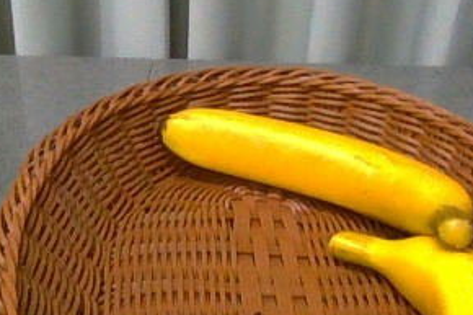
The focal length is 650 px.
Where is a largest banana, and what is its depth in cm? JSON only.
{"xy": [346, 170], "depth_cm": 36.0}
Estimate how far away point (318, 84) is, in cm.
41.4
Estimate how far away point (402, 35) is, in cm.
63.7
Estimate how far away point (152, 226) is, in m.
0.375
